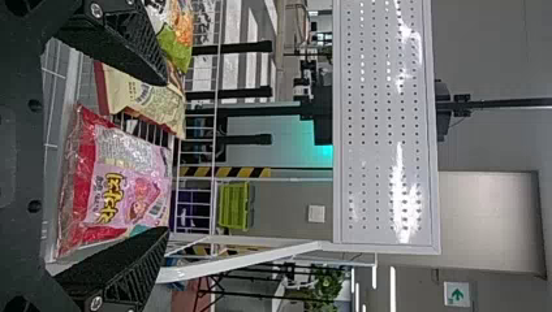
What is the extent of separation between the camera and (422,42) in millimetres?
561

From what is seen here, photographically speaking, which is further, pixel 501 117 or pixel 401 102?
pixel 501 117

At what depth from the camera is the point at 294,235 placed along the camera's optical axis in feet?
7.182

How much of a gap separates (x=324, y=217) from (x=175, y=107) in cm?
182.1

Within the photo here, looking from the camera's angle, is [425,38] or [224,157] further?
[224,157]

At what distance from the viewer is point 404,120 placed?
0.541 m

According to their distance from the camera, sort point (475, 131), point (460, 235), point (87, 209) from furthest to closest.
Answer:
point (475, 131) → point (460, 235) → point (87, 209)

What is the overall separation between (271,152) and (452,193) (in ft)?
4.579

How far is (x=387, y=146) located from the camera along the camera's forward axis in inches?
21.14

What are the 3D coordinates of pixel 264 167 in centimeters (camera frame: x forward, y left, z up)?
(230.0, 12.5, -10.0)

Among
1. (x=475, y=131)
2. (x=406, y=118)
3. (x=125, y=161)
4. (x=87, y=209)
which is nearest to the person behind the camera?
(x=87, y=209)

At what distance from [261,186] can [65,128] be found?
6.421ft

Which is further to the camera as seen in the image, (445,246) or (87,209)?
(445,246)

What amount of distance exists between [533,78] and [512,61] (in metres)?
0.296

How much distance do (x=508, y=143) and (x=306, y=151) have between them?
1.648m

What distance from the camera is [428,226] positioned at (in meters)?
0.508

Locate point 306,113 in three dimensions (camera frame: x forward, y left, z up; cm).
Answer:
(151.0, -14.0, 21.9)

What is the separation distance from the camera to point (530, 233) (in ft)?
6.352

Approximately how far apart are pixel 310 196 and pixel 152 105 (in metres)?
1.852

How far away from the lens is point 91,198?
0.342 metres

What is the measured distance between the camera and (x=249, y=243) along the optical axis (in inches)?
21.54

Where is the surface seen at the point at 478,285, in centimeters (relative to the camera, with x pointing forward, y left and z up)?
(261.2, -184.8, -122.1)

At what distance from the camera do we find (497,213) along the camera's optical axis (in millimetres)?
1987
